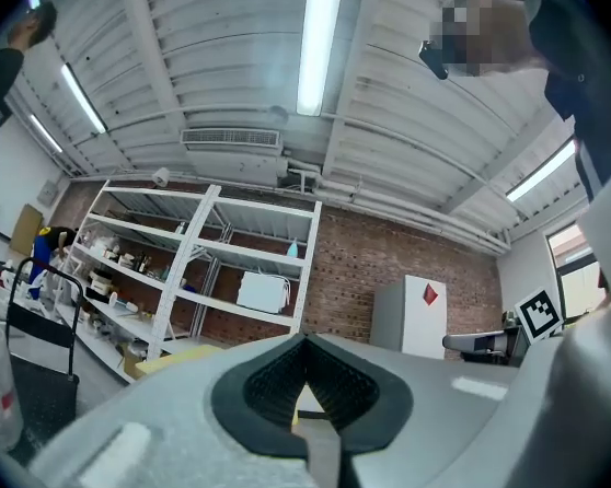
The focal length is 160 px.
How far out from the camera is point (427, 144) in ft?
4.57

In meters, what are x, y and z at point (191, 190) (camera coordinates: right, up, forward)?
(-1.673, 0.803, 2.090)

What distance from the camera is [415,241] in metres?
2.11

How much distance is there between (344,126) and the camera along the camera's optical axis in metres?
1.49

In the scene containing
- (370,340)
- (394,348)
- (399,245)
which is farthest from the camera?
(399,245)

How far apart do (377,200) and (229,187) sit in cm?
195.2

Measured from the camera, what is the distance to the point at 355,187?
1795 mm

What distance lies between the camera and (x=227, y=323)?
4.810 ft

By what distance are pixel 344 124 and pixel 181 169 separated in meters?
2.63

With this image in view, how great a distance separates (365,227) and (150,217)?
298.6cm

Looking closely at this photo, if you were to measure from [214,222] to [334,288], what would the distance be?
1558mm

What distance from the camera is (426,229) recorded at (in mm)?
2168

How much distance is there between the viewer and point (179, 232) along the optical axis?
119.1cm

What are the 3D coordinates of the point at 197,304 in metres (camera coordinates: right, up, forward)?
(-1.085, -0.602, 1.412)

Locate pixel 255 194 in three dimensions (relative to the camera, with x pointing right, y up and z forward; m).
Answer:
(-0.673, 0.684, 2.152)

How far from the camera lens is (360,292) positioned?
5.737 feet

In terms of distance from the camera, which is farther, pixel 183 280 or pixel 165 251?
pixel 165 251

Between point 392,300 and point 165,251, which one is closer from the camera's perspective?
point 392,300

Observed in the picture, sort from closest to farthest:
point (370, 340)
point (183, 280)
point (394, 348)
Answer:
1. point (394, 348)
2. point (183, 280)
3. point (370, 340)

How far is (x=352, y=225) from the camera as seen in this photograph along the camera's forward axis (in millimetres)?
2088

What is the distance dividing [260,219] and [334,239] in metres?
0.93

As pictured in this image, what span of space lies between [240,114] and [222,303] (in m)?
1.90

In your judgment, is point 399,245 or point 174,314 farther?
point 399,245
